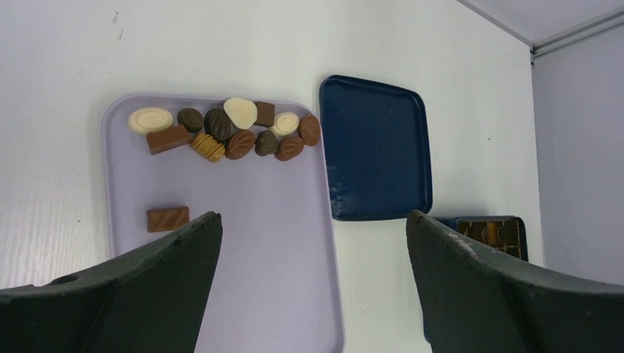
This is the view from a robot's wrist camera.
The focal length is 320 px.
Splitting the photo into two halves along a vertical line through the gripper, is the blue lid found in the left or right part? Right
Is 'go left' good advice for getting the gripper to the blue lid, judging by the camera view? No
